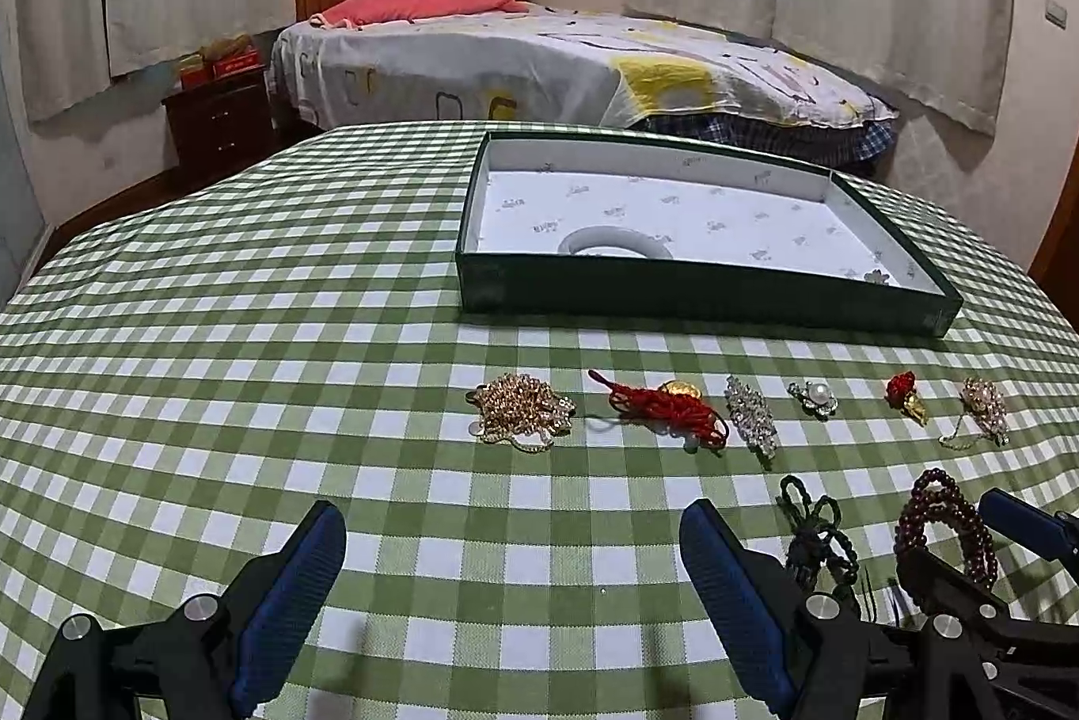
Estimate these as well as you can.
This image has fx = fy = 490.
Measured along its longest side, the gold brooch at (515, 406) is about 4.4 centimeters.
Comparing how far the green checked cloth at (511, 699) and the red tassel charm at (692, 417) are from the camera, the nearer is the green checked cloth.
